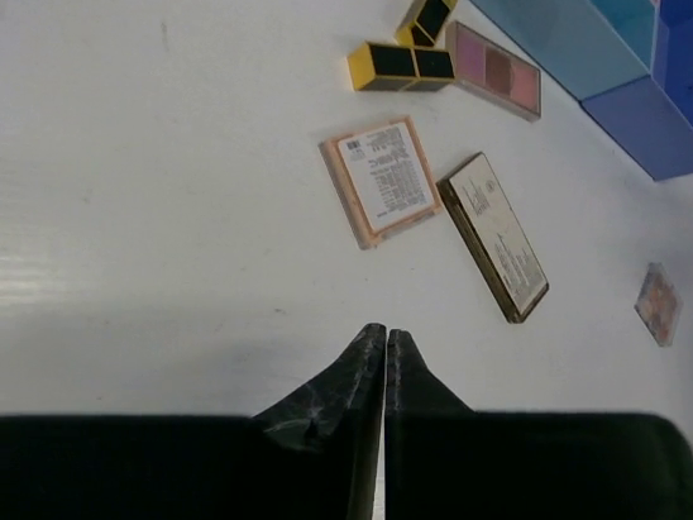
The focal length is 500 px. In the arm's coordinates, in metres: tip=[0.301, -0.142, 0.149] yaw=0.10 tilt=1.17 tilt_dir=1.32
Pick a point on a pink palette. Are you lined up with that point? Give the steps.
Pink palette: at (490, 72)
Where the gripper would land if it went straight down: (223, 347)
Offset right in the image ≈ 0.189 m
Offset up in the image ≈ 0.221 m
Image right, in the arm's axes = (cos(yaw), sin(yaw)) = (cos(0.10), sin(0.10)) = (0.995, 0.100)
Image up, in the arm's axes = (-sin(yaw), cos(yaw)) = (-0.100, 0.995)
Move = offset right * image right + offset up * image up = 0.189 * (0.995, 0.100) + 0.221 * (-0.100, 0.995) = (0.166, 0.239) m
Target = tip + move = (0.301, -0.142) + (0.166, 0.239) = (0.467, 0.097) m
Distance to move = sqrt(0.166^2 + 0.239^2) = 0.291 m
Lined up (within 0.02 m)? 0.291 >= 0.02, so no
